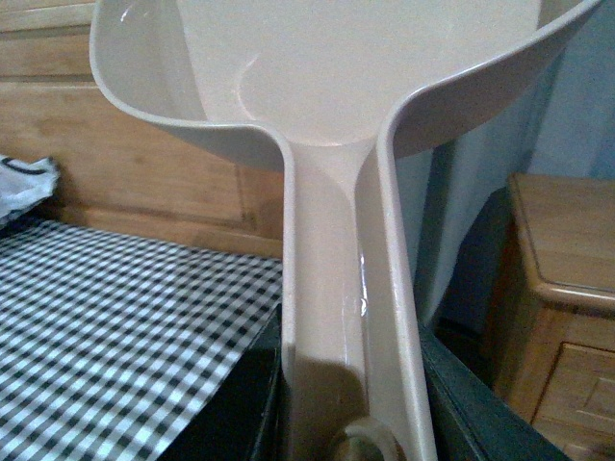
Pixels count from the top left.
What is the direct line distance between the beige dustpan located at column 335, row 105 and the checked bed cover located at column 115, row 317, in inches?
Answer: 17.2 inches
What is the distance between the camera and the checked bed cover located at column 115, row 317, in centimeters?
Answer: 49.0 centimeters
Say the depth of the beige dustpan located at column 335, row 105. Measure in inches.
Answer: 7.3 inches
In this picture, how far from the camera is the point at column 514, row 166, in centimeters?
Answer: 78.0 centimeters
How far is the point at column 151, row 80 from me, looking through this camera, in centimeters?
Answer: 19.8 centimeters
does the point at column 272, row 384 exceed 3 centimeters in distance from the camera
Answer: yes
